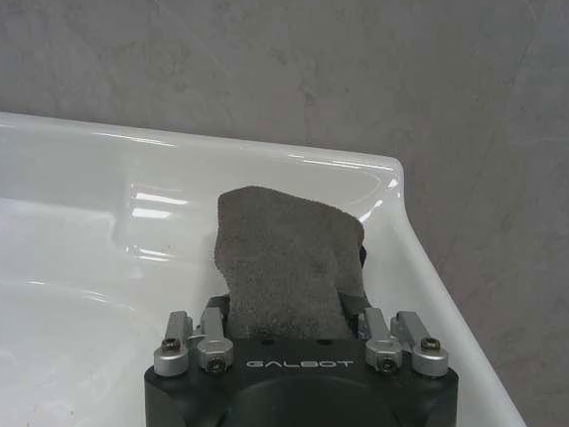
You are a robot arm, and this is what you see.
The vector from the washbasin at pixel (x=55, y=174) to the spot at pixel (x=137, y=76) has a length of 98 mm.
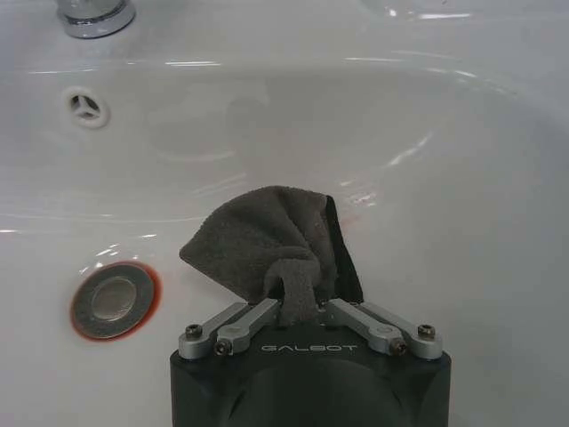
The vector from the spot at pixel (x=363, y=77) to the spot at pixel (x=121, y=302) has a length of 220 mm.
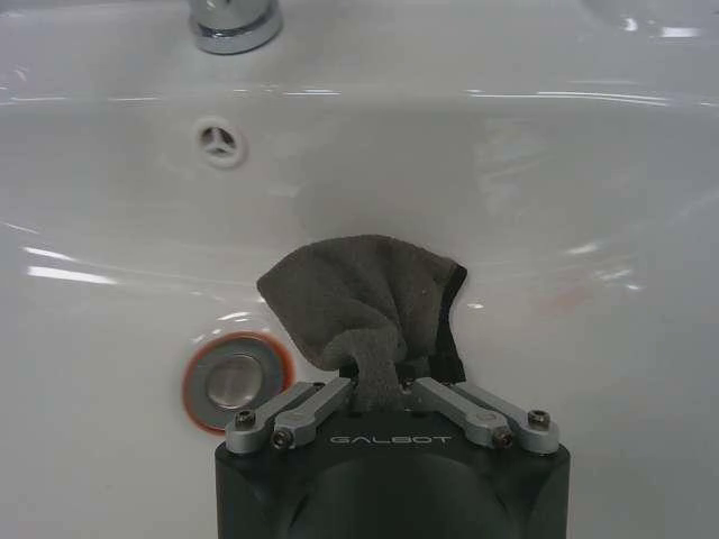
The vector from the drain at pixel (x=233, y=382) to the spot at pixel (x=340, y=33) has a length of 191 mm.
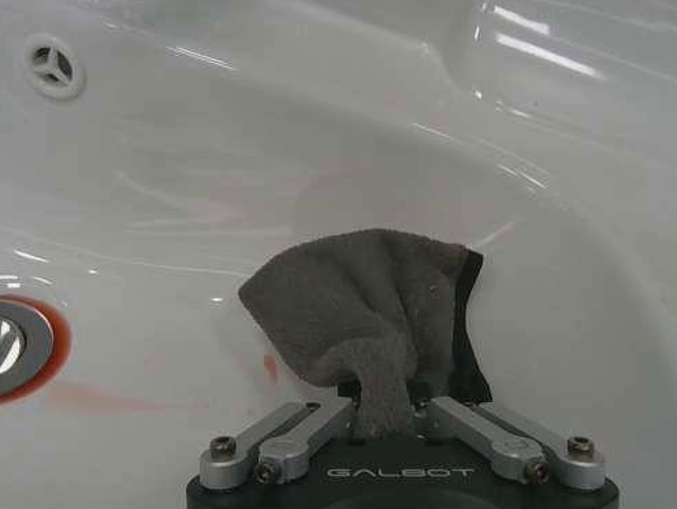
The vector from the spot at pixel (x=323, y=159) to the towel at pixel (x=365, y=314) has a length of 88 mm.
